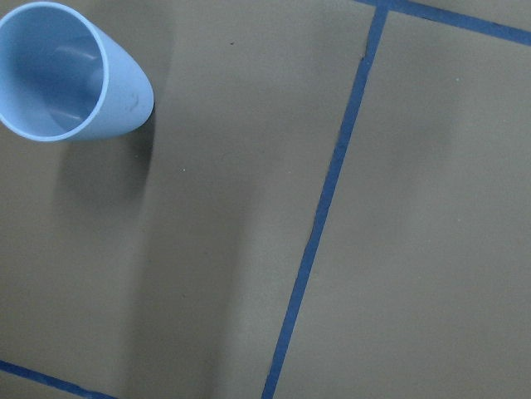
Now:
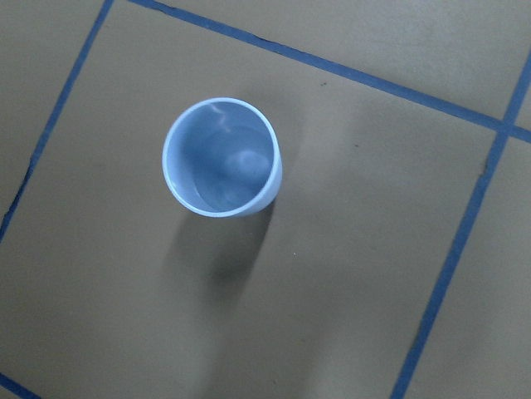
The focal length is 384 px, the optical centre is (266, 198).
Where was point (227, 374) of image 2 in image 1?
[140, 296]
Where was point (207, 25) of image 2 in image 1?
out of view
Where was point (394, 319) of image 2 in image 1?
[290, 219]
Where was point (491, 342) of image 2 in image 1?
[383, 226]
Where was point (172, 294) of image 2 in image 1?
[69, 230]
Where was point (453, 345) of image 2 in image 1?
[348, 234]
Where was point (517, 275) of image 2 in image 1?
[404, 158]
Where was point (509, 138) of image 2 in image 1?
[389, 12]
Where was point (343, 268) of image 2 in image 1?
[234, 177]
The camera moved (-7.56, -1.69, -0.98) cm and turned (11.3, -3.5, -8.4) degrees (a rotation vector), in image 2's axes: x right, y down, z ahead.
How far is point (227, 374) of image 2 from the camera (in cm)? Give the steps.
Match in image 1: (140, 296)
Lens distortion: small
Corrected for the turn = (140, 296) rotated by (-11.3, 3.5, 8.4) degrees = (139, 359)
Parallax in x = 139 - 227 = -88 px
Pixels from centre = 139 - 266 = -127 px
Depth = (focal length × move right - pixels from centre × move ahead) / parallax = (384 × (-7.56) - (-127) × (-0.98)) / (-88) = (-2903.04 - 124.46) / (-88) = -3027.5 / (-88) = 34.4 cm
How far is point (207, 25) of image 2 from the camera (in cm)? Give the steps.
Match in image 1: out of view, so can't triangulate
Depth ≈ 37.7 cm
